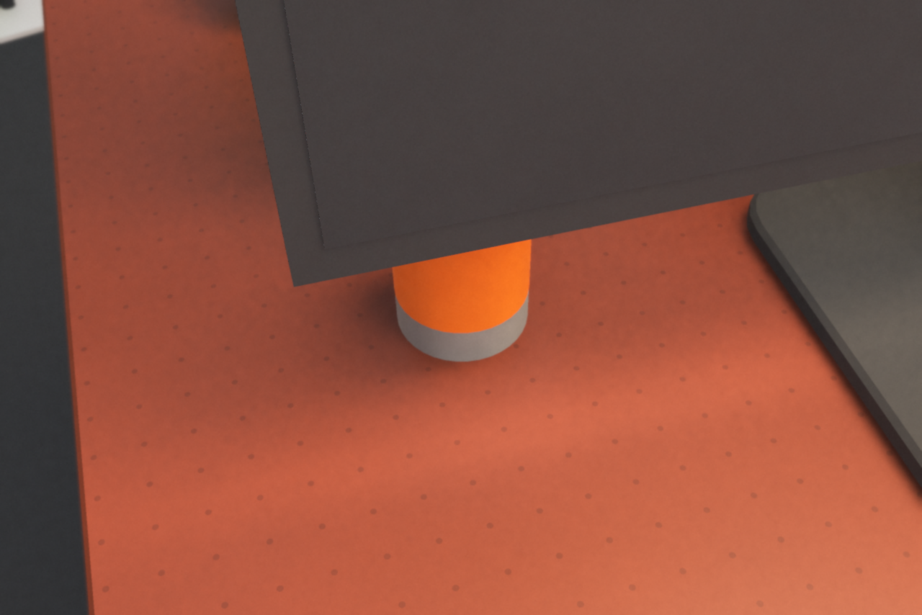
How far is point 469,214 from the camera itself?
244 mm

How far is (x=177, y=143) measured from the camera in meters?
0.43

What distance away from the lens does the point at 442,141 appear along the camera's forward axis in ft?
0.74

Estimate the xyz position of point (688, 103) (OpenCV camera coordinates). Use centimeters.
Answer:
(5.4, -4.8, 23.7)

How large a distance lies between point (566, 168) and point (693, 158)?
0.03 meters

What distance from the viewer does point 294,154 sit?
0.22 meters

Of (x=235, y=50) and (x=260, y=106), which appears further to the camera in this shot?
(x=235, y=50)

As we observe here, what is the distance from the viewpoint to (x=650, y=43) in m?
0.22

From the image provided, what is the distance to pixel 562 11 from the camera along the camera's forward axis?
21.0 cm

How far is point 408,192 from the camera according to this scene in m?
0.23

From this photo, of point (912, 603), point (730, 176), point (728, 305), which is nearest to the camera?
point (730, 176)

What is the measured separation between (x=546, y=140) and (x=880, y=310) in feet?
0.57

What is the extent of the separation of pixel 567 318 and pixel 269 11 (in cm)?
19.2

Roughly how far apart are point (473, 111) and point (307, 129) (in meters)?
0.04

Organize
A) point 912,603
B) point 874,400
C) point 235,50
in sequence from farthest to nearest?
point 235,50
point 874,400
point 912,603

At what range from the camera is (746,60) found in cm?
23.2

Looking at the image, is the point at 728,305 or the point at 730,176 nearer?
the point at 730,176

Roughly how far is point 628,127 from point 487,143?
0.04 metres

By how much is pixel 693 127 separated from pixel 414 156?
0.07 m

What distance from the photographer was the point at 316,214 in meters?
0.23

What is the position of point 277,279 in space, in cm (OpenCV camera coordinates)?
(-6.9, -1.0, 37.5)

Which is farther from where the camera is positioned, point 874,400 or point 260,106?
point 874,400

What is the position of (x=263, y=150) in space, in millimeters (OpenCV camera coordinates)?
(-85, -67, 428)
